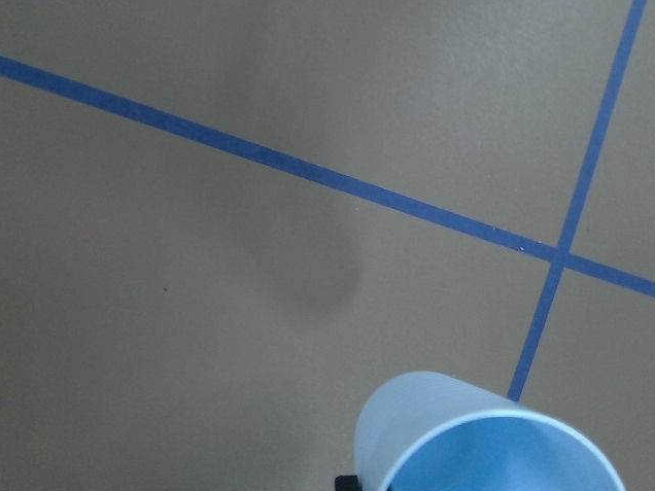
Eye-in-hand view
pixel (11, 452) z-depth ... 10.6 in
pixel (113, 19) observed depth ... 10.2 in
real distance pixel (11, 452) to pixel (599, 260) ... 15.0 in
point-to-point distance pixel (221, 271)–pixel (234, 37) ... 5.3 in
